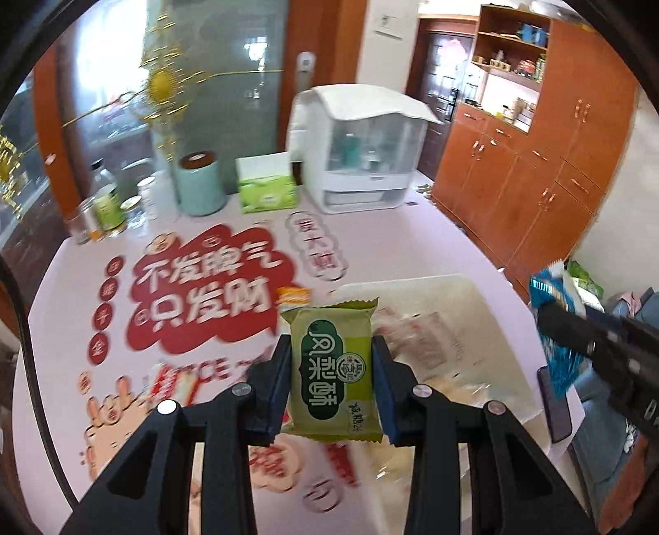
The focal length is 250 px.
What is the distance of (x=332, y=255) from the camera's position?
48.4cm

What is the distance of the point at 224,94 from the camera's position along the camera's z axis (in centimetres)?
44.1

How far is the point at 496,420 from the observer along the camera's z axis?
0.178ft

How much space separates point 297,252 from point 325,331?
385 millimetres

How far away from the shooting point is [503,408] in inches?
2.29

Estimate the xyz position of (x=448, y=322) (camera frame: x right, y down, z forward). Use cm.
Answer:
(21.0, 7.6, 40.0)

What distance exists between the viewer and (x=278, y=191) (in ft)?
1.767

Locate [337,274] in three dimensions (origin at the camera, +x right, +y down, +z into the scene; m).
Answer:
(0.017, -0.008, 0.453)

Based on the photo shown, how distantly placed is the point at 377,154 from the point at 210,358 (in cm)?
51.1

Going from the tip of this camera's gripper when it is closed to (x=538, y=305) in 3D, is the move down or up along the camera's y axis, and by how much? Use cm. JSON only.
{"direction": "up", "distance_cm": 2.1}

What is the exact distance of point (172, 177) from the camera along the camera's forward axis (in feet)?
1.524

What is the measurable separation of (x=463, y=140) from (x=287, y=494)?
7.488ft

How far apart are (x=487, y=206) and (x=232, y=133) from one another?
6.062 feet

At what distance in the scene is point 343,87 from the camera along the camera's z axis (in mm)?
386

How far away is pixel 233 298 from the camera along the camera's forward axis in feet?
1.279

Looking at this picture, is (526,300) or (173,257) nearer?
(173,257)

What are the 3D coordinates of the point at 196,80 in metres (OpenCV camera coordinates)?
(-0.299, -0.453, 0.383)

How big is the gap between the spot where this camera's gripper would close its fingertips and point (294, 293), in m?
0.263

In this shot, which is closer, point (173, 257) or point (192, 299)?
point (192, 299)

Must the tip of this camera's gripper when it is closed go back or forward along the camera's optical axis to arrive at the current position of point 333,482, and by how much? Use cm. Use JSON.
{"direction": "forward", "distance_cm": 9.4}

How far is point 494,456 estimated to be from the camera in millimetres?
43

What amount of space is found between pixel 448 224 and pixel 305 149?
0.421m

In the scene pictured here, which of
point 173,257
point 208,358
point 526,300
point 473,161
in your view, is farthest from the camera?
point 473,161

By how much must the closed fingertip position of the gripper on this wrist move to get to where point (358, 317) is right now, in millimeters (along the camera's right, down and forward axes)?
(14, -18, -20)

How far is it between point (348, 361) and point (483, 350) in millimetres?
327

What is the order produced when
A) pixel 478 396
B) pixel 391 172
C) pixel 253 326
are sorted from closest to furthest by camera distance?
pixel 478 396 → pixel 253 326 → pixel 391 172
